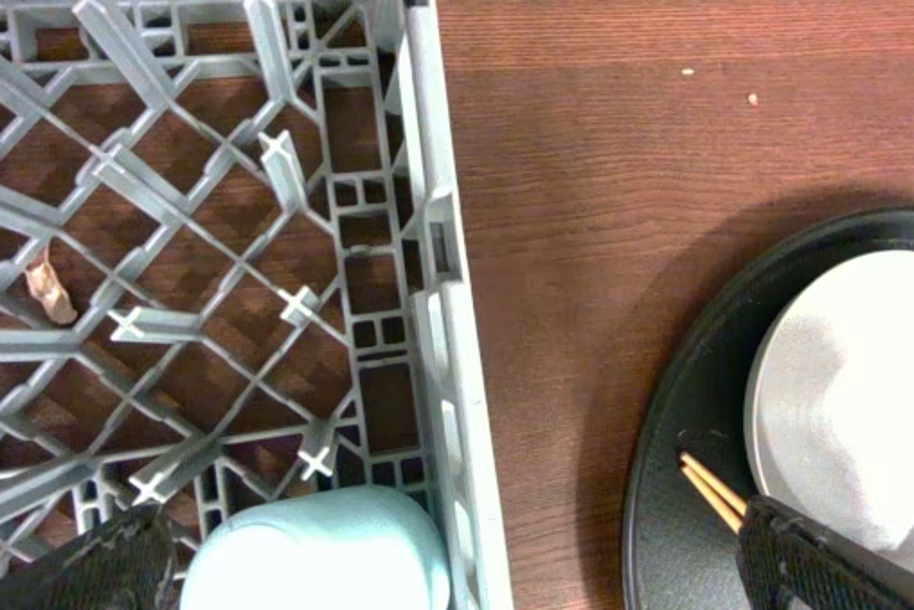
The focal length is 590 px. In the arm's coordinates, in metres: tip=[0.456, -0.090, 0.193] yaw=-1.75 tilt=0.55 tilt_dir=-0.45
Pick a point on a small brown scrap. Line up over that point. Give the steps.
Small brown scrap: pixel (49, 287)
Spot straight below the gripper: (391, 421)
Offset right in the image ≈ -0.157 m
Offset up in the image ≈ 0.061 m
Image right, in the arm's axes = (cos(yaw), sin(yaw)) = (cos(-1.75), sin(-1.75)) = (-0.178, -0.984)
Image up, in the arm's axes = (-sin(yaw), cos(yaw)) = (0.984, -0.178)
Move = offset right × image right + offset up × image up = -0.157 × (-0.178, -0.984) + 0.061 × (0.984, -0.178) = (0.088, 0.144) m
Target = tip + move = (0.456, -0.090) + (0.088, 0.144) = (0.544, 0.054) m
Length of the move = √(0.088² + 0.144²) = 0.169 m
Lined up already (within 0.02 m)? 0.169 ≥ 0.02, so no
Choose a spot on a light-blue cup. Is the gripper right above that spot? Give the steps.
Light-blue cup: pixel (315, 567)
Spot straight below the gripper: (391, 421)
Offset right in the image ≈ -0.027 m
Offset up in the image ≈ -0.033 m
Image right, in the arm's axes = (cos(yaw), sin(yaw)) = (cos(-1.75), sin(-1.75)) = (-0.178, -0.984)
Image up, in the arm's axes = (-sin(yaw), cos(yaw)) = (0.984, -0.178)
Move = offset right × image right + offset up × image up = -0.027 × (-0.178, -0.984) + (-0.033) × (0.984, -0.178) = (-0.028, 0.032) m
Target = tip + move = (0.456, -0.090) + (-0.028, 0.032) = (0.428, -0.058) m
Length of the move = √((-0.028)² + 0.032²) = 0.043 m
Lined up (within 0.02 m)? 0.043 ≥ 0.02, so no
